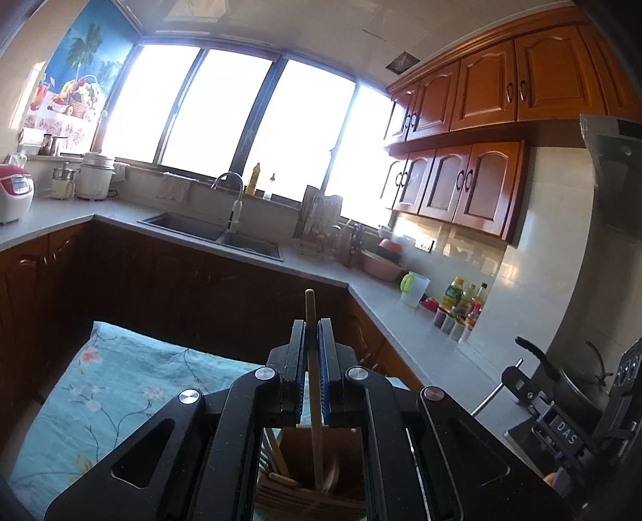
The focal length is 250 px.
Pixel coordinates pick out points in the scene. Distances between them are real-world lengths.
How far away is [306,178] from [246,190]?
474 mm

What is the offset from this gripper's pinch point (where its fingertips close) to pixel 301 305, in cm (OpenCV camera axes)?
(-3.5, 17.9, 111.1)

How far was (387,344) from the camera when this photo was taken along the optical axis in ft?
2.665

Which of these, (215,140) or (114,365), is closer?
(114,365)

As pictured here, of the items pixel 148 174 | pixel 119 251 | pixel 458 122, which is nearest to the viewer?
pixel 458 122

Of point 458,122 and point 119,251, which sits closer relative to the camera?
point 458,122

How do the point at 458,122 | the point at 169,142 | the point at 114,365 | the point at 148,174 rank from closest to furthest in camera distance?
the point at 114,365, the point at 458,122, the point at 148,174, the point at 169,142

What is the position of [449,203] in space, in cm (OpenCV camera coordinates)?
(66.3, -28.2, 101.0)

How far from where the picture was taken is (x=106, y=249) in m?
0.959

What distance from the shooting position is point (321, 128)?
1.701 metres

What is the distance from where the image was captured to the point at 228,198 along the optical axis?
152.8cm

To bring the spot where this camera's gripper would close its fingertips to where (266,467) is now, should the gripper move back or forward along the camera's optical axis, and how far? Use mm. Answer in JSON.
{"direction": "forward", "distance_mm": 44}

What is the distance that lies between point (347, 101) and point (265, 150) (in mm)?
785

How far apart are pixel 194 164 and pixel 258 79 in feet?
2.733

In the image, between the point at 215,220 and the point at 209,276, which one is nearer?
the point at 209,276

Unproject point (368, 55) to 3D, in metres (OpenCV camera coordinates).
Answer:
(0.415, -1.448, 1.235)

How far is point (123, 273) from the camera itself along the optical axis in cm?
101.4

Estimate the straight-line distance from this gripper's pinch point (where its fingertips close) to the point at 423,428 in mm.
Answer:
84

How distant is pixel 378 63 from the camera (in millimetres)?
1292

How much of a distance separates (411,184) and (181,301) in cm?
146.2

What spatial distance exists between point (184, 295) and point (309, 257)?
772mm

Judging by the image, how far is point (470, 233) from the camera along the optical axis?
41.65 inches

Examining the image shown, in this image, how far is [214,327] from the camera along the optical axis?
1.189 m

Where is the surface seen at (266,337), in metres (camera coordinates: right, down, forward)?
(-0.223, 0.392, 1.254)

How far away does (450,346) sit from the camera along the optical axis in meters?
0.821

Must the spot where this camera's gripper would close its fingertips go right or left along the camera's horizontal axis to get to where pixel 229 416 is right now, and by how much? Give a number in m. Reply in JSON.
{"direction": "left", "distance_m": 0.021}

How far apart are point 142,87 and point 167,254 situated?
1.575 m
